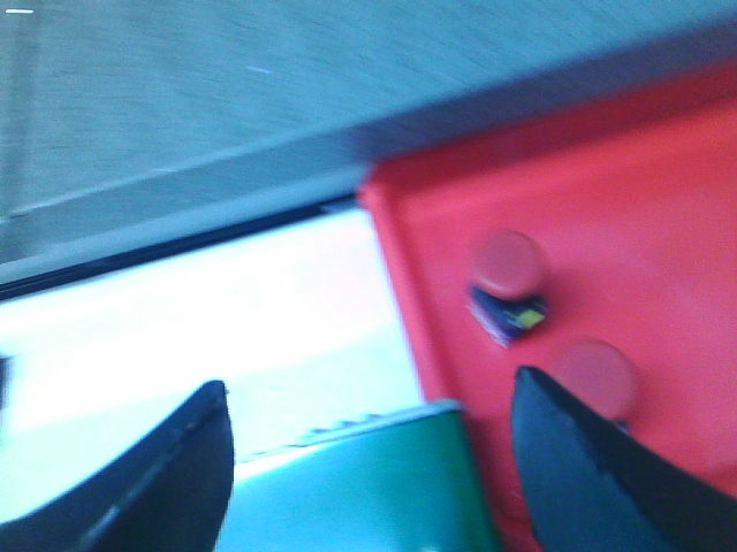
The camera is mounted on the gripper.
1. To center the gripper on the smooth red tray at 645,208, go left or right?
right
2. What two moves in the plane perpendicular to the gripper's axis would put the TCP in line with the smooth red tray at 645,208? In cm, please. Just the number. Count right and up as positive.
(17.8, -2.7)
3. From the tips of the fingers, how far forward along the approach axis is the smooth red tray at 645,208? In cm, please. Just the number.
26.5
